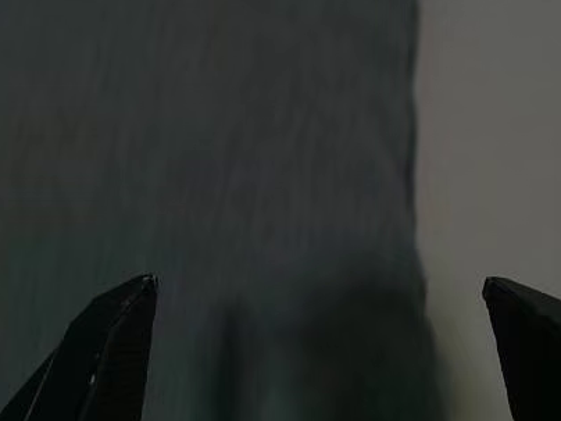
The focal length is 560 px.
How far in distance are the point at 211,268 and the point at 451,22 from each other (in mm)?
201

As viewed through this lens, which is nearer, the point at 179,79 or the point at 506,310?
the point at 506,310

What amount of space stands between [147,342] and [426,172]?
18.9 centimetres

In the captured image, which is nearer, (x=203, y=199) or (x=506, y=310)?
(x=506, y=310)

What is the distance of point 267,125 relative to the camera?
8.72 inches

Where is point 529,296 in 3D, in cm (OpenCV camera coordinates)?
(4.4, 1.5, 9.8)

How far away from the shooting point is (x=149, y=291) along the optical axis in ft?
0.343

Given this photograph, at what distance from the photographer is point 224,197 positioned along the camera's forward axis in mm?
207

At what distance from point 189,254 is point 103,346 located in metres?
0.119

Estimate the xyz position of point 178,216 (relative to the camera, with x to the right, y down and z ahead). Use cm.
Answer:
(-3.7, 0.2, 20.3)

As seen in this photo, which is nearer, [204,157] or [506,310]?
[506,310]

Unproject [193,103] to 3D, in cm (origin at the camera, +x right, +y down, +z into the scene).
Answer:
(-3.3, -4.1, 21.7)

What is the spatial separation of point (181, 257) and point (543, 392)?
0.136 meters

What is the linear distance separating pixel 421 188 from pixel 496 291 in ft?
0.499

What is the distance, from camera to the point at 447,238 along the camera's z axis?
0.250 metres

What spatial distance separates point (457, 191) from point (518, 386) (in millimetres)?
177

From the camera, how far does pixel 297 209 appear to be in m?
0.214

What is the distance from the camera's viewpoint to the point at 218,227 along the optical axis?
0.204m

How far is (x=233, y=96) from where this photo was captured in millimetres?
222

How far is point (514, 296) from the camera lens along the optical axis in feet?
0.328

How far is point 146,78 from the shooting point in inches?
8.72
